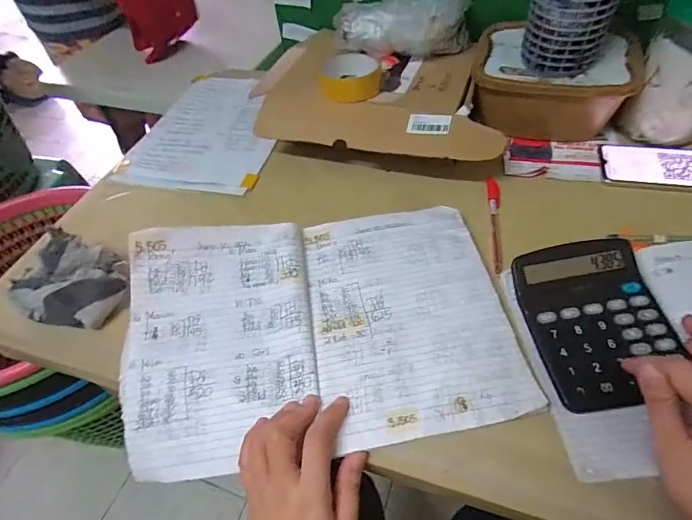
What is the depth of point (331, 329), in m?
0.39
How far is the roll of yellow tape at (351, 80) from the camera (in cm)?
55.6
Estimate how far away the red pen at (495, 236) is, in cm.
48.9
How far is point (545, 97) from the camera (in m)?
0.52
